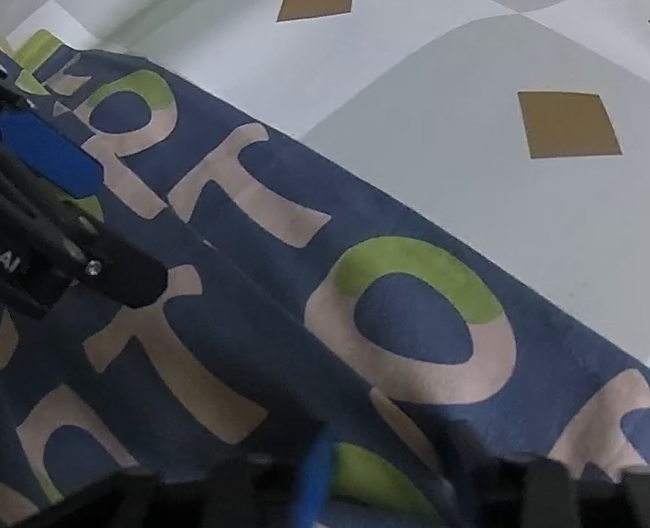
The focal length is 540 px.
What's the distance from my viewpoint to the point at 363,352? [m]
about 0.181 m
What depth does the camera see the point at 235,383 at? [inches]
about 7.1 in
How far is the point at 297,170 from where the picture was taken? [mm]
about 230 mm
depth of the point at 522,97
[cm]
about 23.8 cm
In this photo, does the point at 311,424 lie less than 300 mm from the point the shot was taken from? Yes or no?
yes
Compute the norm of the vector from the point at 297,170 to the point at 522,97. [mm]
about 112 mm
